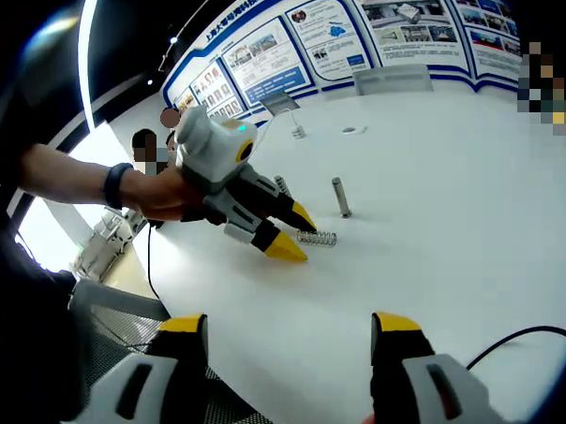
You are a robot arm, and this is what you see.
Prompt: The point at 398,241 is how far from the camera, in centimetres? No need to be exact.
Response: 19 centimetres.

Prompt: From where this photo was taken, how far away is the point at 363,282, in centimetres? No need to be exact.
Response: 18 centimetres.

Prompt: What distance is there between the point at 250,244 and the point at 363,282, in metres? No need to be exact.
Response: 0.18 metres.

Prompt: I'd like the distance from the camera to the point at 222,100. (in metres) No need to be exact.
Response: 2.91 metres.

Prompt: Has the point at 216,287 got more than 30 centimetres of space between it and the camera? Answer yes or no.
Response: No.

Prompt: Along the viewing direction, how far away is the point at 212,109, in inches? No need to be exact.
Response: 126 inches.

